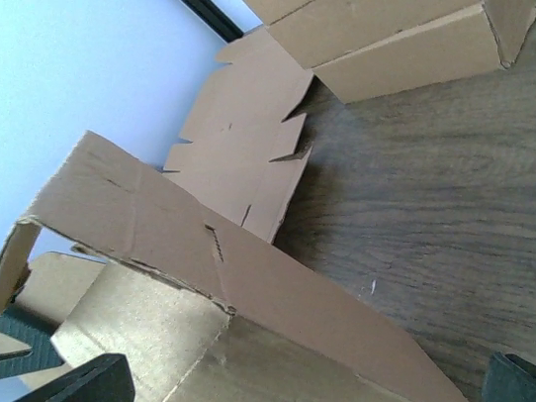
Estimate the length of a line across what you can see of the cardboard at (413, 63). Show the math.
True span ≈ 19.0 cm
Endpoints: (335, 93), (532, 19)
Span in the image = √((532 - 335)² + (93 - 19)²) = 210 px
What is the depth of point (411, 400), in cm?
15.7
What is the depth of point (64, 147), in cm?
64.9
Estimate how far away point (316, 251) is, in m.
0.38
